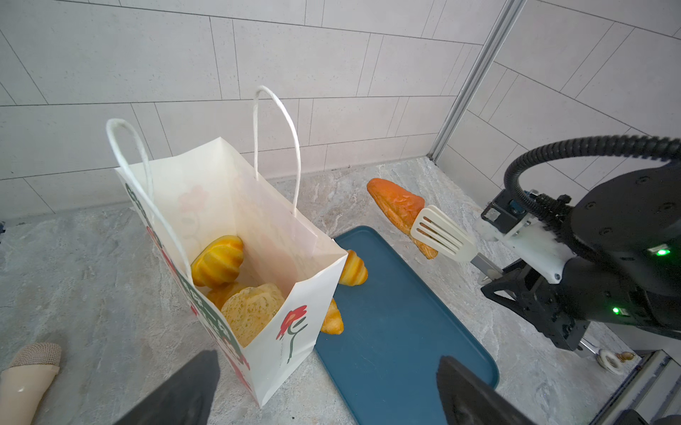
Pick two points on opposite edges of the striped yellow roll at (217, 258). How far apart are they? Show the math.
True size ≈ 7.6 cm
Edge pixels: (217, 238), (217, 288)
Size in pixels = 288 − 238 = 50 px
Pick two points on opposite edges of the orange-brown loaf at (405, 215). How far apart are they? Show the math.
True size ≈ 5.9 cm
Edge pixels: (395, 226), (423, 198)
Size in pixels = √((423 − 395)² + (226 − 198)²) = 40 px
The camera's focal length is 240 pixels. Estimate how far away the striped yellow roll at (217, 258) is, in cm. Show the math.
Depth = focal length × true size ÷ size in pixels = 240 × 7.6 ÷ 50 = 36.5 cm
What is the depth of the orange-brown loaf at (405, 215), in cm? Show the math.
Depth = focal length × true size ÷ size in pixels = 240 × 5.9 ÷ 40 = 35.4 cm
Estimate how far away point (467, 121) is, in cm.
78.9
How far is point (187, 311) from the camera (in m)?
0.41
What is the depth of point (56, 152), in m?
0.44
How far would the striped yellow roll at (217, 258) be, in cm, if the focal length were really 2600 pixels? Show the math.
Depth = focal length × true size ÷ size in pixels = 2600 × 7.6 ÷ 50 = 395.2 cm
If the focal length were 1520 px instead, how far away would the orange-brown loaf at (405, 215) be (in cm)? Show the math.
Depth = focal length × true size ÷ size in pixels = 1520 × 5.9 ÷ 40 = 224.2 cm
